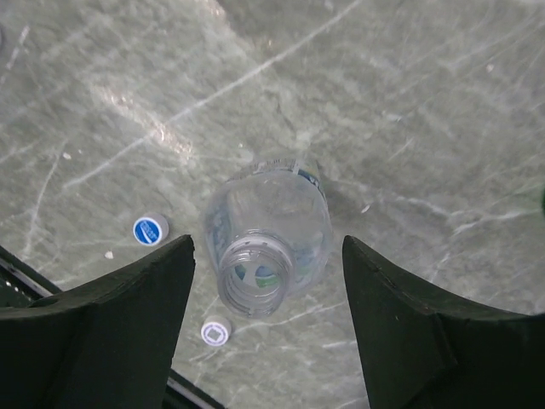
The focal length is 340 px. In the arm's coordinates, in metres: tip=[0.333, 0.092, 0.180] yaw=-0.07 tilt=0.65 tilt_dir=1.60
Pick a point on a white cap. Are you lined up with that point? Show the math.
White cap: pixel (215, 331)
Going straight down, the gripper lands at: (266, 244)
Gap right in the picture ≈ -0.076 m
Gap up in the picture ≈ -0.158 m
Picture right, in the arm's axes = (cos(yaw), sin(yaw)) = (cos(-0.07), sin(-0.07)) = (0.998, -0.070)
Picture up, in the arm's axes = (-sin(yaw), cos(yaw)) = (0.070, 0.998)
Move = gap right × picture right + gap up × picture up = -0.076 × (0.998, -0.070) + (-0.158) × (0.070, 0.998) = (-0.087, -0.152) m
Target = tip + move = (0.333, 0.092) + (-0.087, -0.152) = (0.246, -0.060) m
Length of the move = √((-0.087)² + (-0.152)²) = 0.175 m
Lined up (within 0.02 m)? 0.175 ≥ 0.02, so no
